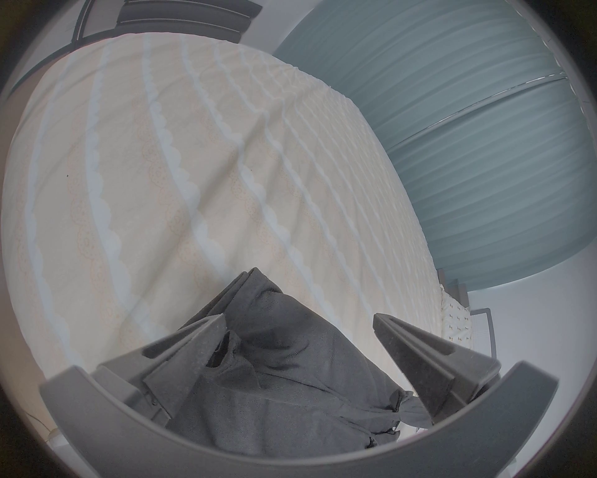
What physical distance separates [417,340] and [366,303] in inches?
8.99

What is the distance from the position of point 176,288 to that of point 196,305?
2.1cm

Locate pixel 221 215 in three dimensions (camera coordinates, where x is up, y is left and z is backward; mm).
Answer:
(23, 74, -146)

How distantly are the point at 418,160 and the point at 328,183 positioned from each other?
138.5cm

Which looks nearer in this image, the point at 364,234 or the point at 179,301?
the point at 179,301

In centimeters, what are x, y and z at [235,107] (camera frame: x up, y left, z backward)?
(20.3, 9.6, -19.6)

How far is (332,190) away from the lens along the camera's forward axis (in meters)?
0.28

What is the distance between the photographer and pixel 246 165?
17.8 centimetres

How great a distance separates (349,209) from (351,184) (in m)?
0.08

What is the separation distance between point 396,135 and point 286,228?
152.6cm

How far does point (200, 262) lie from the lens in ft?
0.40

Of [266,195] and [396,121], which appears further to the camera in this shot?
[396,121]

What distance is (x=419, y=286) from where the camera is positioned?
1.803 feet

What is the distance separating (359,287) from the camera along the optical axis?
0.852ft

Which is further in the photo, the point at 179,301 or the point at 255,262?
the point at 255,262

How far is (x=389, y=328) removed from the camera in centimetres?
7.0

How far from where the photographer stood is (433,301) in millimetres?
739

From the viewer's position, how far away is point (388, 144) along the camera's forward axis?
1.18 meters

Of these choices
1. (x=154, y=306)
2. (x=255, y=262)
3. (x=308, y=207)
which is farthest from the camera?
(x=308, y=207)

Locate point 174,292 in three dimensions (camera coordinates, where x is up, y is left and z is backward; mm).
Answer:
(-41, 96, -104)

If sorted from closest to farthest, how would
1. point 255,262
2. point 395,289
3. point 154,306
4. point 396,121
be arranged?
point 154,306, point 255,262, point 395,289, point 396,121

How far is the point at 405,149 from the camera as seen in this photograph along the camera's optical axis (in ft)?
3.65

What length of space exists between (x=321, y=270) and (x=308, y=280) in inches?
1.17
